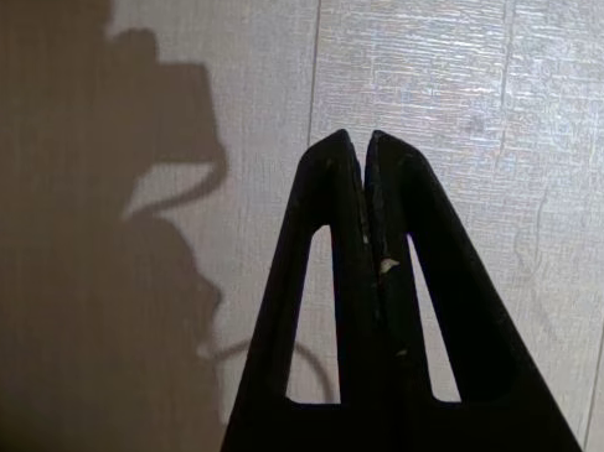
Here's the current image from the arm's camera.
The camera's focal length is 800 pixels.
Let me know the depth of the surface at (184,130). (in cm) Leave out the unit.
48.8
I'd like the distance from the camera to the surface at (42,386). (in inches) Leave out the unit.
21.1
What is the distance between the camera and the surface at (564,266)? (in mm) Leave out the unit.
513
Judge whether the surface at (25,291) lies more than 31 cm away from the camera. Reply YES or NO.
YES
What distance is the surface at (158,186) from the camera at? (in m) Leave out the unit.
0.498
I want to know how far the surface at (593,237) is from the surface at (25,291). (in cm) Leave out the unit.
36.5
